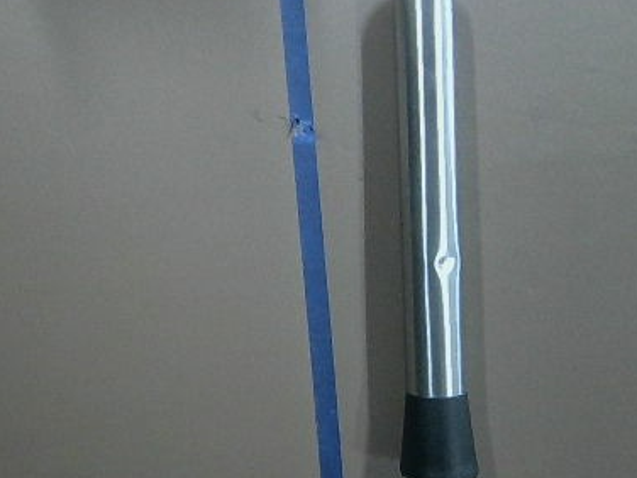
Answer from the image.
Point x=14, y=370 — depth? Roughly 0.321 m
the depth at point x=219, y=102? Roughly 0.328 m
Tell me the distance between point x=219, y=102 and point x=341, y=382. Roughly 0.130 m
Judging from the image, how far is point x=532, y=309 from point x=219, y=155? Roughly 0.151 m
